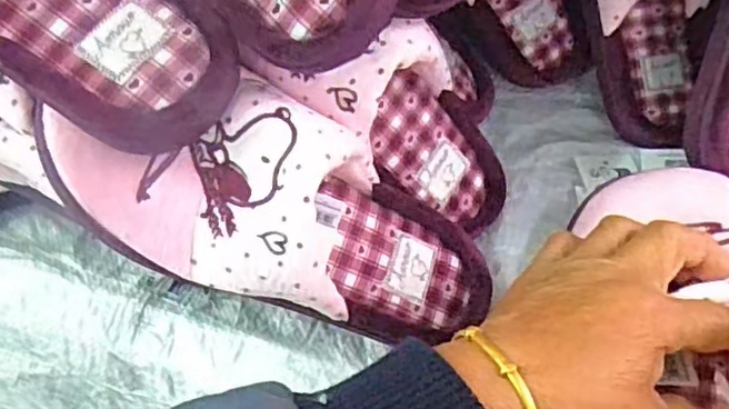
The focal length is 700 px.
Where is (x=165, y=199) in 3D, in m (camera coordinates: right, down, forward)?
(-0.089, -0.002, 0.310)

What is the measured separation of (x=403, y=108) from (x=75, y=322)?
0.728 ft

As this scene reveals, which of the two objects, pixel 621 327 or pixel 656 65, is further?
pixel 656 65

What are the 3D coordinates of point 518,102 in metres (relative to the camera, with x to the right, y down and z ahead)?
(0.110, -0.073, 0.497)

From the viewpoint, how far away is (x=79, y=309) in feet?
1.280

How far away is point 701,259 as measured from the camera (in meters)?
0.333

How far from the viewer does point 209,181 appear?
308 millimetres

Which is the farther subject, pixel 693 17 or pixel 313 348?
pixel 693 17

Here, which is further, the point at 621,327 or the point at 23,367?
the point at 23,367

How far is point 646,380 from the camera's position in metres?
0.279

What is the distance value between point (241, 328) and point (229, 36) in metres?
0.168

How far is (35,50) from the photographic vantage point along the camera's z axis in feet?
0.916

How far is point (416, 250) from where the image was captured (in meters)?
0.376

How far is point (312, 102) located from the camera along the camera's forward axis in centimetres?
34.2

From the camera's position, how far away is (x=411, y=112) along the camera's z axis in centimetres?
40.2

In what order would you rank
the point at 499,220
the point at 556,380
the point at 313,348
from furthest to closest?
1. the point at 499,220
2. the point at 313,348
3. the point at 556,380

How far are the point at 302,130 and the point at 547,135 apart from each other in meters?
0.232

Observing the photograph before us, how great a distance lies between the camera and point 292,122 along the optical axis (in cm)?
30.5

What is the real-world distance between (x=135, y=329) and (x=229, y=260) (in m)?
0.110

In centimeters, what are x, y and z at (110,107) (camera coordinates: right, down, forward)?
(-10.3, -3.9, 28.1)

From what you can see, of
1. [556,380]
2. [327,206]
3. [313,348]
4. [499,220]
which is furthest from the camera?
[499,220]

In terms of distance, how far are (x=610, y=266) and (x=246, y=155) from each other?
17.2cm

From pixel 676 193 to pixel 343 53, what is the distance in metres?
0.218
